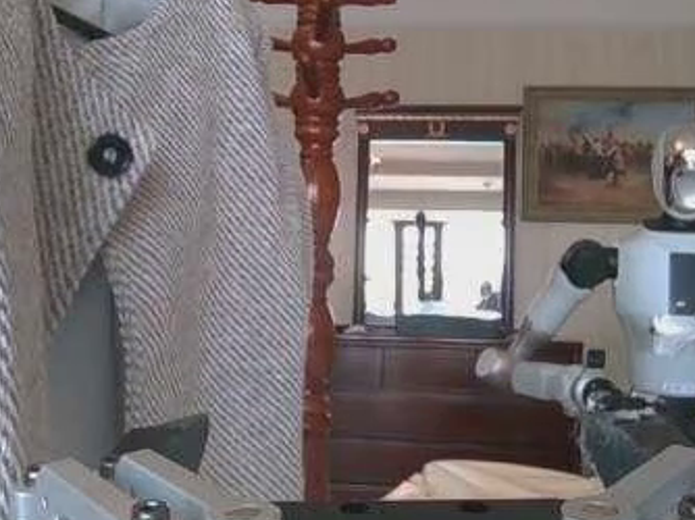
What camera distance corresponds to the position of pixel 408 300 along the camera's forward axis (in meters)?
3.67

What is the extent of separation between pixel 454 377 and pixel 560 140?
1216 mm

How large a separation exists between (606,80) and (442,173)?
0.86 meters

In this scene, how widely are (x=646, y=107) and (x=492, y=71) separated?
0.70 metres

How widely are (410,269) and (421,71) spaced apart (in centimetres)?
92.2

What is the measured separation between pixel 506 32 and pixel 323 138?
2654 millimetres

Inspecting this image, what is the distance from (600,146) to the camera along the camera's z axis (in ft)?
11.94

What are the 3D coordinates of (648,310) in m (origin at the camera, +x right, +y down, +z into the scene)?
(0.678, 0.115, 1.843)

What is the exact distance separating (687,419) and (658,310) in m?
0.26

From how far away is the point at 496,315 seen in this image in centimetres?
361.7

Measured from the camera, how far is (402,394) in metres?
3.24

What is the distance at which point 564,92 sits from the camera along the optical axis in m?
3.67

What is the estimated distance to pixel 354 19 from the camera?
3.82 metres

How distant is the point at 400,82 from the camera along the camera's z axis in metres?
3.78

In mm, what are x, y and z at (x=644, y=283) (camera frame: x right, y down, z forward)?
(670, 54, 1847)

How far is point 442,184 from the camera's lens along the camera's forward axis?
367.9 centimetres

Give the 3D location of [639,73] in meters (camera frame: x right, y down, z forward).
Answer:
(1.317, -0.840, 3.655)

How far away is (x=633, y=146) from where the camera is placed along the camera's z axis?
11.887 feet
